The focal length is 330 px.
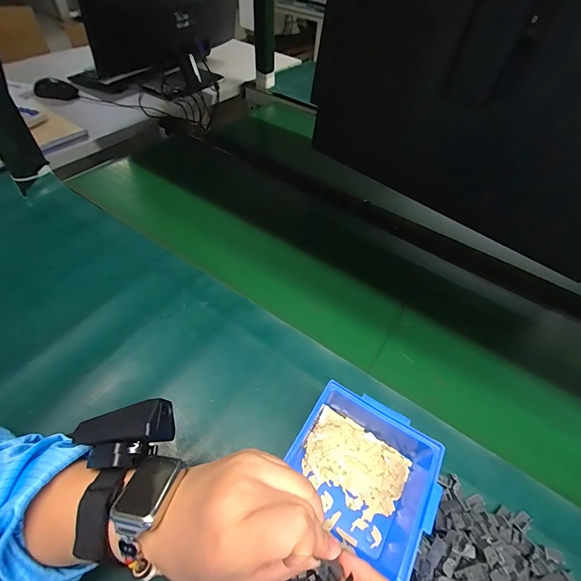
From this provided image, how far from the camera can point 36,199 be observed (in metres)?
0.561

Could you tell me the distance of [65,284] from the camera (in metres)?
0.466

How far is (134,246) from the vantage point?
0.532 meters

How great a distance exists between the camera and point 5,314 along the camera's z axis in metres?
0.430

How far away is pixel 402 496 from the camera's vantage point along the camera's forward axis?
324mm

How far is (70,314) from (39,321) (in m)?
0.037

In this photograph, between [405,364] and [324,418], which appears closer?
[324,418]

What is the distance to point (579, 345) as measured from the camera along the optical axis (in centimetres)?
52.9

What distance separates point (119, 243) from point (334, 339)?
37.9cm

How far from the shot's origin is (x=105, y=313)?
0.438m

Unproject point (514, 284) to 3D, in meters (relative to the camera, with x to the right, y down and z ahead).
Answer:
(0.385, -0.011, 0.558)

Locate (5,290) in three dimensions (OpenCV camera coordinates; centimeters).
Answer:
(-39.5, 0.0, 45.1)

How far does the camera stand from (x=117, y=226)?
1.827 feet

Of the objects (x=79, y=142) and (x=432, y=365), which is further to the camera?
(x=79, y=142)

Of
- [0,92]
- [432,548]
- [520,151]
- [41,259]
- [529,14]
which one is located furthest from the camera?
[0,92]

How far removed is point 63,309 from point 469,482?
1.752 ft

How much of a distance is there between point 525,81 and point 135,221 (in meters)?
0.636

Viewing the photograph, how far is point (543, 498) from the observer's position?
0.333m

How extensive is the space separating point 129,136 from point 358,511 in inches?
34.21

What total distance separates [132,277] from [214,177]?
1.324 feet

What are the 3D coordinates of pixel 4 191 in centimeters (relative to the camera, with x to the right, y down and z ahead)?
(-49.1, -16.9, 55.9)

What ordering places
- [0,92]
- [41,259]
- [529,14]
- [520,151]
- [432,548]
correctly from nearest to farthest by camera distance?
[432,548]
[529,14]
[520,151]
[41,259]
[0,92]

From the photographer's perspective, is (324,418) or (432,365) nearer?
(324,418)
